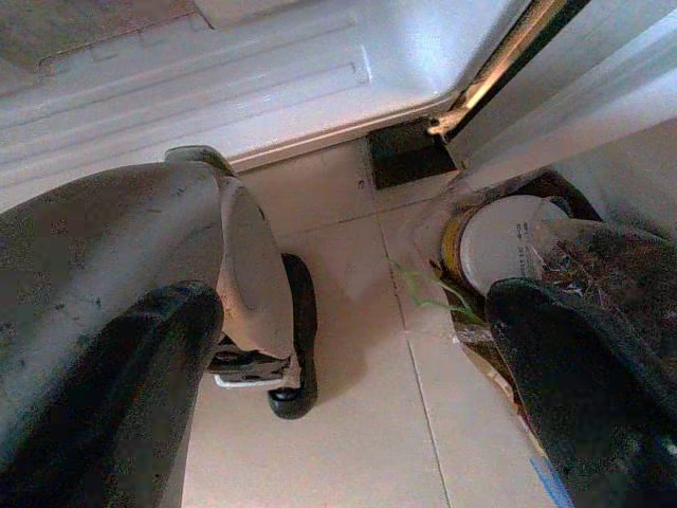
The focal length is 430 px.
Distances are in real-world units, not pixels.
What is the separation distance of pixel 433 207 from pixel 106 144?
0.379m

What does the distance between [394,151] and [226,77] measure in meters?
0.214

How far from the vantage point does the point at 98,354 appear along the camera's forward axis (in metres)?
0.066

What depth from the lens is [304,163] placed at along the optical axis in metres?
0.552

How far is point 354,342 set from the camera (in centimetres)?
57.3

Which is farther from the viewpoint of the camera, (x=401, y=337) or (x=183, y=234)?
(x=401, y=337)

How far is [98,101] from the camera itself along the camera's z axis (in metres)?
0.422

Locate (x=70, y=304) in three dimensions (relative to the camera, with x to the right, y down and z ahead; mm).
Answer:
(-54, 11, 85)

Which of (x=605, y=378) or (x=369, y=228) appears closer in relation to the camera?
(x=605, y=378)

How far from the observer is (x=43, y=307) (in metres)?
0.082

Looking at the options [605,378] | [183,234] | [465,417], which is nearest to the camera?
[605,378]

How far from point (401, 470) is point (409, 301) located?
22.7 centimetres

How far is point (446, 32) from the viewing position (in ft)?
1.180

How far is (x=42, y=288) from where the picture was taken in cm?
8.4

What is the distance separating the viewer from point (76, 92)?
422 mm

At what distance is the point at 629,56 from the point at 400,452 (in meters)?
0.531

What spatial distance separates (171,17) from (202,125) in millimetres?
100

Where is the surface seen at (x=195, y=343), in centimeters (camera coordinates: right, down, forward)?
(-2.8, 1.9, 8.5)

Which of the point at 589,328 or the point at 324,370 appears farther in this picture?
the point at 324,370

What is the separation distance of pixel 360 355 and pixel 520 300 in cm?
50.0

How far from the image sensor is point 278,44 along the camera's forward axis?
0.401 meters

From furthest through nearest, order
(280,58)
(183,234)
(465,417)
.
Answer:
(465,417) > (280,58) > (183,234)

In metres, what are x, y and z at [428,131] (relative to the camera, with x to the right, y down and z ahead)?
(0.104, -0.136, 0.497)
